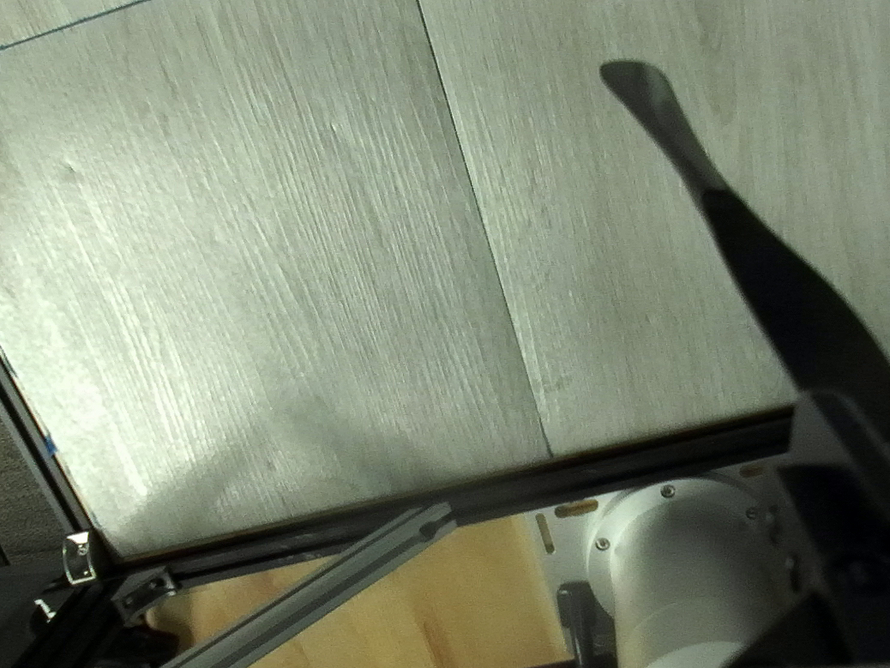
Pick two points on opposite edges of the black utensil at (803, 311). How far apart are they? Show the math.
Actual size ≈ 1.6 cm
Edge pixels: (766, 335), (835, 291)
Size in pixels = sqrt((835 - 766)^2 + (335 - 291)^2) = 82 px
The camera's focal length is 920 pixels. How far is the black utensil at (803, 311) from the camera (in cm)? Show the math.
Distance = focal length * actual size / size in pixels = 920 * 1.6 / 82 = 18.0 cm
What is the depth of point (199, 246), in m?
0.529
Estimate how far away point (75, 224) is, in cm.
52.6
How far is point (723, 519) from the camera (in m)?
0.532
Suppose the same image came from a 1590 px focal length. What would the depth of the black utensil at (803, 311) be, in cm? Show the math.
Distance = focal length * actual size / size in pixels = 1590 * 1.6 / 82 = 31.0 cm
